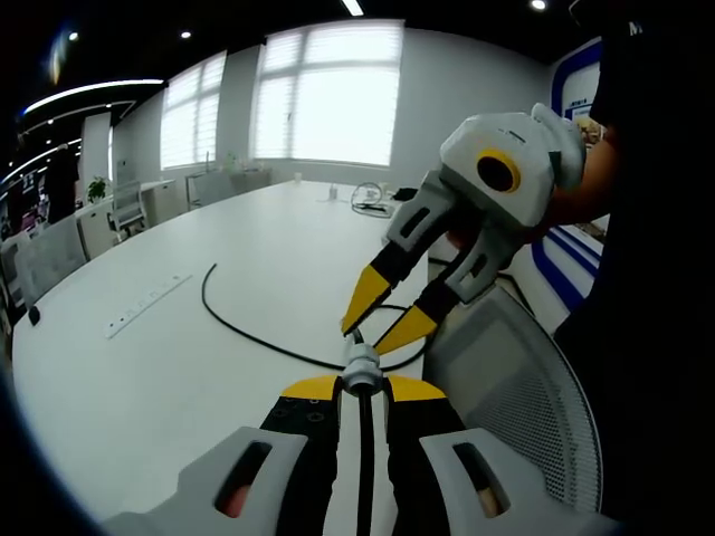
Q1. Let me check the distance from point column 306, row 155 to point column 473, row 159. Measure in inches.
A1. 105.1 inches

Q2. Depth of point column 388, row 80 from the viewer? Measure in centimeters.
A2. 178.7 centimeters

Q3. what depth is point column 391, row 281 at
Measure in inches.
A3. 6.3 inches

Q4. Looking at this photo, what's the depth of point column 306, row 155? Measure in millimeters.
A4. 2380 millimeters

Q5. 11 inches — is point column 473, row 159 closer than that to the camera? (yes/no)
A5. yes

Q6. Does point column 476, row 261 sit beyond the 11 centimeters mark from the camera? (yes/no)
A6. yes

